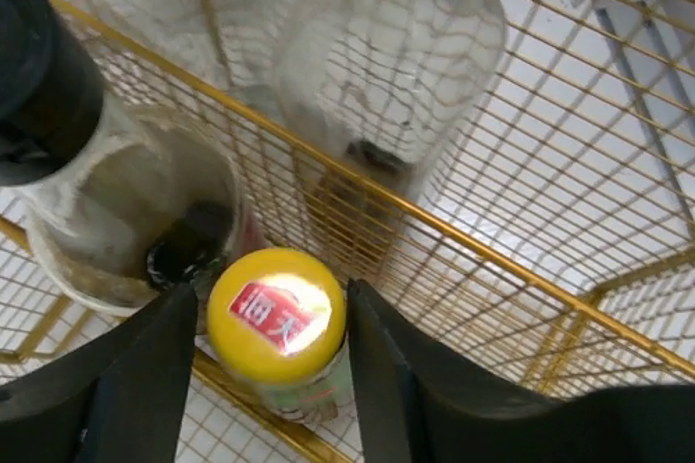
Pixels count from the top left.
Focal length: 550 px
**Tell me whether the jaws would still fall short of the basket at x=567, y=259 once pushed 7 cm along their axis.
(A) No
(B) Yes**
(B) Yes

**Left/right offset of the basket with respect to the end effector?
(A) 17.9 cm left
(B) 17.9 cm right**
(B) 17.9 cm right

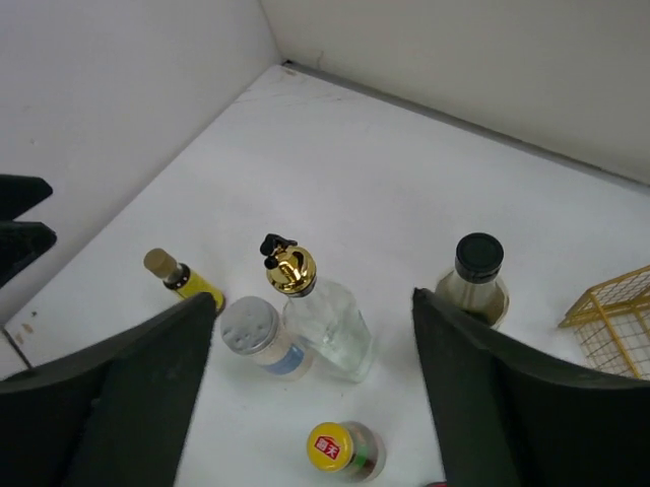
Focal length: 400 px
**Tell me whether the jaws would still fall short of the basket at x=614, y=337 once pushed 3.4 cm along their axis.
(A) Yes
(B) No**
(A) Yes

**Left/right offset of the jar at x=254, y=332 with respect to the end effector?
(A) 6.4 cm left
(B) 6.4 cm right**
(A) 6.4 cm left

